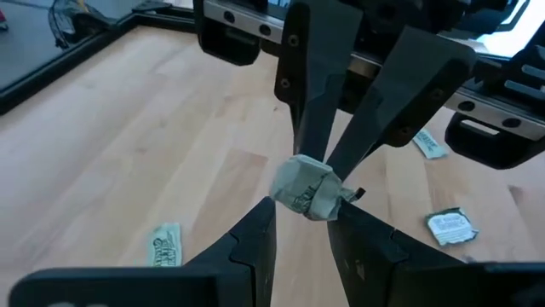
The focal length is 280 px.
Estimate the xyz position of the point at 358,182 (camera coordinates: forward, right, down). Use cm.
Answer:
(31.2, 9.4, 2.9)

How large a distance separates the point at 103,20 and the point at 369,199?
547 millimetres

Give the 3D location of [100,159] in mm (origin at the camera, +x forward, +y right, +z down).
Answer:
(311, -198, 4)

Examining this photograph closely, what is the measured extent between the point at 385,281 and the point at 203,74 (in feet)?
1.440

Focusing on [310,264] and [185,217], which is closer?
[310,264]

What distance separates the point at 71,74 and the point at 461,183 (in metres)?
0.569

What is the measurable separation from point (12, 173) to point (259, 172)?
263 mm

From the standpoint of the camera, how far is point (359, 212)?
8.8 centimetres

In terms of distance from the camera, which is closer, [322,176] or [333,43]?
[322,176]

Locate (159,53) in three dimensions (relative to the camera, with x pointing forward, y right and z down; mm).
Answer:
(485, -204, -182)

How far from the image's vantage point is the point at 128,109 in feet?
1.230

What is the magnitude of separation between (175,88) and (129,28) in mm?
238

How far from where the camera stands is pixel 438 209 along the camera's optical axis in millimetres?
292

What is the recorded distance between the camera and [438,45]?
10.2 centimetres

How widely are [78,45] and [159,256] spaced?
1.350ft

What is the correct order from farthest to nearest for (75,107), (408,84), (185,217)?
(75,107) > (185,217) > (408,84)

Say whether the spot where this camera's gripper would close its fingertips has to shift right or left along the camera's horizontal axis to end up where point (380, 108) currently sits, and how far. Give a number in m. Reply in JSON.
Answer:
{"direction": "right", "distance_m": 0.029}

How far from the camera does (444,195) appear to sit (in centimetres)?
30.5

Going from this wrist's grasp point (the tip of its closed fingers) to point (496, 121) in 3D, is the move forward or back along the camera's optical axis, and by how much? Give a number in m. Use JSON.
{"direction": "forward", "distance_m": 0.018}

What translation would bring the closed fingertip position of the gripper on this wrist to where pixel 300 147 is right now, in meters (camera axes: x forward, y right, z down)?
(-0.016, -0.001, -0.022)

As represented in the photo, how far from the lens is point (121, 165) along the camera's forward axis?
30.7cm

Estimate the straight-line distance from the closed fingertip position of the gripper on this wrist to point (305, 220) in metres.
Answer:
0.171

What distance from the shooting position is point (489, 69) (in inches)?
4.80

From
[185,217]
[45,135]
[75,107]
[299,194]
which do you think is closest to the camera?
[299,194]

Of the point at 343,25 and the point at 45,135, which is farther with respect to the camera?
the point at 45,135

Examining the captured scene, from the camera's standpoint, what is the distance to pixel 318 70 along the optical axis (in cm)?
10.5

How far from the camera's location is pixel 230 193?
0.951ft
